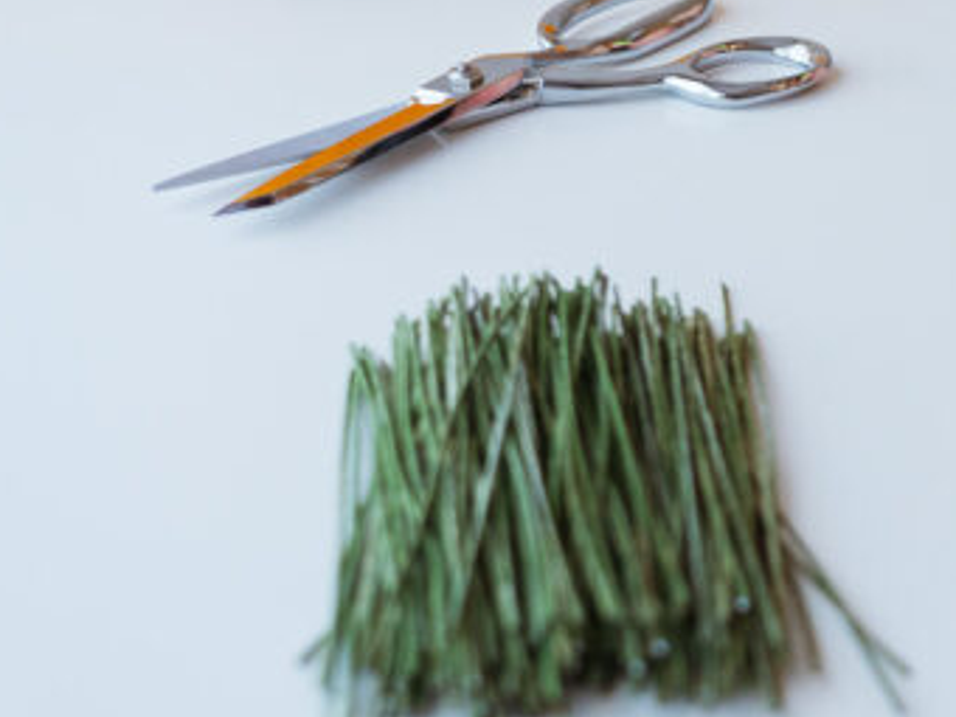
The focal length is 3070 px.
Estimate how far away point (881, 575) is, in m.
0.706
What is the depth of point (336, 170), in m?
0.852
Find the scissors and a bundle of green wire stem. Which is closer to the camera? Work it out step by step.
Scissors: pixel (538, 80), depth ≈ 91.2 cm
Bundle of green wire stem: pixel (566, 513), depth ≈ 70.0 cm
Compare the depths: 70.0 < 91.2
Closer to the camera: bundle of green wire stem
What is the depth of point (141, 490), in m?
0.730
